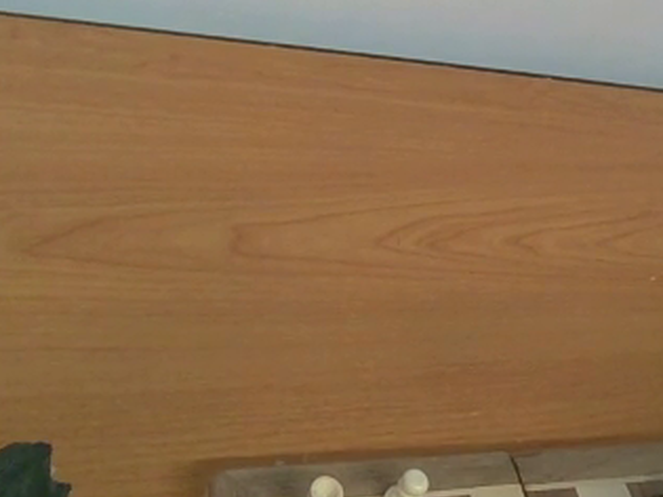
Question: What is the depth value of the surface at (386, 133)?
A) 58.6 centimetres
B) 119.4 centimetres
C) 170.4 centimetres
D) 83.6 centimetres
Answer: A

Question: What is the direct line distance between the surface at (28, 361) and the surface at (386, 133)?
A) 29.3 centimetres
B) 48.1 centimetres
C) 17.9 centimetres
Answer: A

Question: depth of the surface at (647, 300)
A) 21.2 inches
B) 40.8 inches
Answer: A

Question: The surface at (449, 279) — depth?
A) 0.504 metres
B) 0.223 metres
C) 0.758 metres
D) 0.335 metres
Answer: A

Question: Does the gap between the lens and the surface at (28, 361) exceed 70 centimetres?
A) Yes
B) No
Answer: B

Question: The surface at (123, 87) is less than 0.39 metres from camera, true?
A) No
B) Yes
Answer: A

